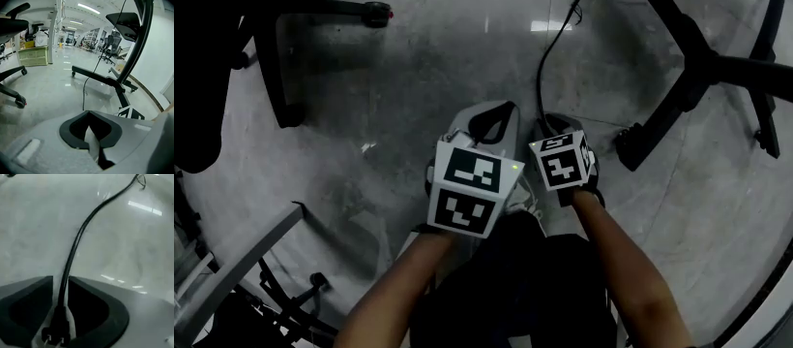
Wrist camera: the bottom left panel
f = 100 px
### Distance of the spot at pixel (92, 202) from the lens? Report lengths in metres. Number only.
0.165

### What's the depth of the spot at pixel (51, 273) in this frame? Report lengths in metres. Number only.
0.133

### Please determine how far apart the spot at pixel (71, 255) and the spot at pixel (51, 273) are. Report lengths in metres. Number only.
0.036

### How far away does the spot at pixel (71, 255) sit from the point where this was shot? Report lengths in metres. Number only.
0.137

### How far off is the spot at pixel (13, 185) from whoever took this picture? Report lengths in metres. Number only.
0.199

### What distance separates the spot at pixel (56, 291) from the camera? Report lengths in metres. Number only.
0.140

